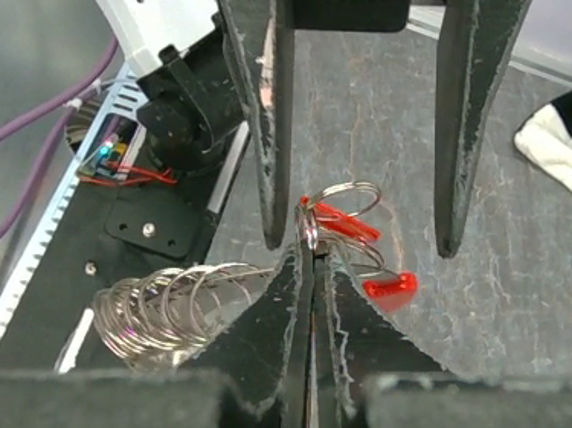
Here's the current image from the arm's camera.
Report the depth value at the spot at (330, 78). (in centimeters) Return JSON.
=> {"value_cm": 64.0}
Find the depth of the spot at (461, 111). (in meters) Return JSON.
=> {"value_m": 0.163}
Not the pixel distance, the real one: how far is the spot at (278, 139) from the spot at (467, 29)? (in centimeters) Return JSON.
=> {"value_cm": 5.4}
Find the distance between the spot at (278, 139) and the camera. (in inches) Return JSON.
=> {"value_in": 6.7}
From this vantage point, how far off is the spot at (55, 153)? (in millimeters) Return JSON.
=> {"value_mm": 553}
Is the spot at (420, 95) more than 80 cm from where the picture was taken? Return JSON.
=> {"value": false}
